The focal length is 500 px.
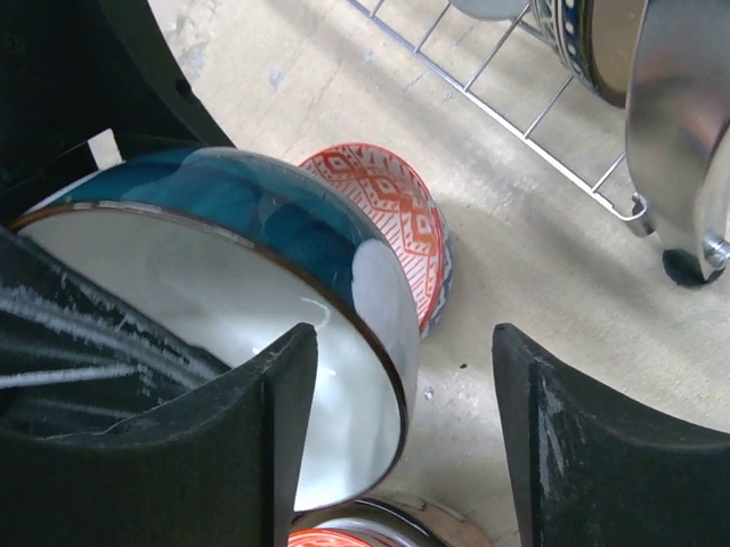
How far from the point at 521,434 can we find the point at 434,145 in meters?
0.204

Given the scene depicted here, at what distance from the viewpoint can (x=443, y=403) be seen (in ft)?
0.850

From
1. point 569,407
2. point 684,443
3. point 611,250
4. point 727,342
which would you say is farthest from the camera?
point 611,250

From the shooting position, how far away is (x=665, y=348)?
0.197 meters

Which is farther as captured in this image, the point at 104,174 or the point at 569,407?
the point at 104,174

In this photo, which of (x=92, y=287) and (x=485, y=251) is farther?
(x=485, y=251)

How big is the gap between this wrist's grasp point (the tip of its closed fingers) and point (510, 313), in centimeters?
11.0

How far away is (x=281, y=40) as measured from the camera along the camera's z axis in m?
0.373

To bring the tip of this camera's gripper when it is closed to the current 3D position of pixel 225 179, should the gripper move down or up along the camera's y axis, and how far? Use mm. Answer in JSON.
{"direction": "up", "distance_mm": 38}

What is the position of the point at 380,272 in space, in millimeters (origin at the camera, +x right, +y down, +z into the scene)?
(4, 0, 117)

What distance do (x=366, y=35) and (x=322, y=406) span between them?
26.2 centimetres

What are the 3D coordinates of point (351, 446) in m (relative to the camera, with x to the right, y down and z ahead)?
(-0.003, 0.049, 0.139)

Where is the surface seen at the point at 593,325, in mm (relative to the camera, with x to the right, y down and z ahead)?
(104, 24, 216)

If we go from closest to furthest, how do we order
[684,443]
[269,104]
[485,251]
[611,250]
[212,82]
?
[684,443] → [611,250] → [485,251] → [269,104] → [212,82]

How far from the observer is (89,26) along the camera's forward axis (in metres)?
0.150

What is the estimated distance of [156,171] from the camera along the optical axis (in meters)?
0.110

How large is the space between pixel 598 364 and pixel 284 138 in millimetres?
256

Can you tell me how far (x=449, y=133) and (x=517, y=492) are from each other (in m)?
0.207

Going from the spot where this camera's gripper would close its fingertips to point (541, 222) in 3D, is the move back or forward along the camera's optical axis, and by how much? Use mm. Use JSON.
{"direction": "forward", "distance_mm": 88}

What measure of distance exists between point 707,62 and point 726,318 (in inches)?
6.36

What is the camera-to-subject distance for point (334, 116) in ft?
1.085

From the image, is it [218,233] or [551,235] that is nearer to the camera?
[218,233]

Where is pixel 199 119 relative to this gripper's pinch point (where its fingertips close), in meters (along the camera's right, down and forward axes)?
(-0.065, -0.068, 0.017)

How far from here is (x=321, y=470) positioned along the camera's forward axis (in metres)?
0.146

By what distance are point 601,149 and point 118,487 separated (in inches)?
9.13

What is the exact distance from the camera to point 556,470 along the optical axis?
0.083 meters

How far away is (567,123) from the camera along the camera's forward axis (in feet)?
0.770
